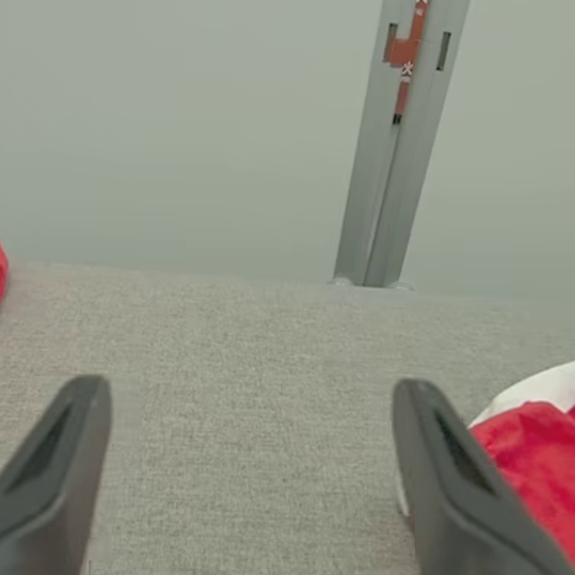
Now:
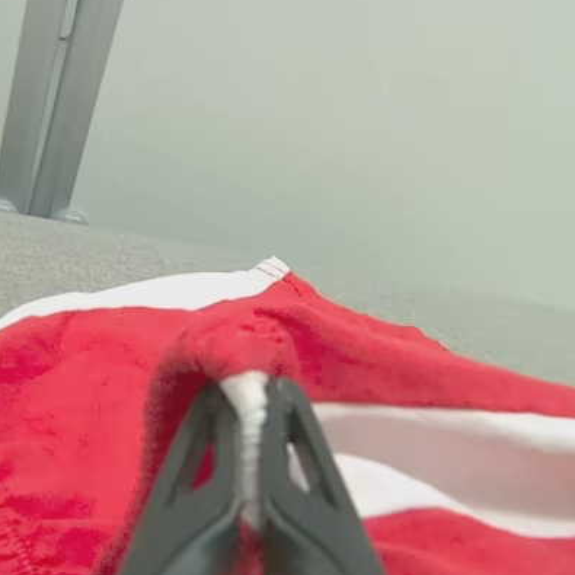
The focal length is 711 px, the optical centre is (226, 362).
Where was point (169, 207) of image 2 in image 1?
[493, 271]
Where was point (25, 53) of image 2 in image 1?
[361, 149]
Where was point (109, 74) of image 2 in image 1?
[435, 156]
